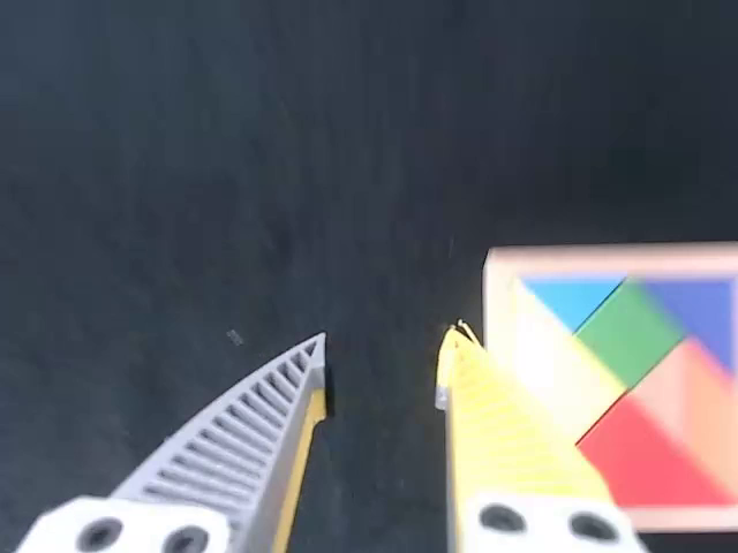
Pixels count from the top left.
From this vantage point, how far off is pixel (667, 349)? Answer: About 10 in from the camera.
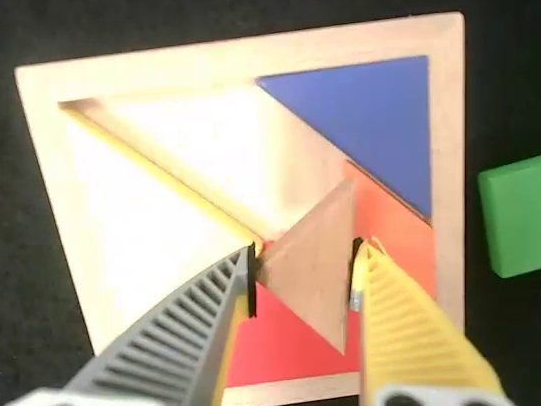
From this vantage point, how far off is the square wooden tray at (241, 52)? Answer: About 5 in from the camera.
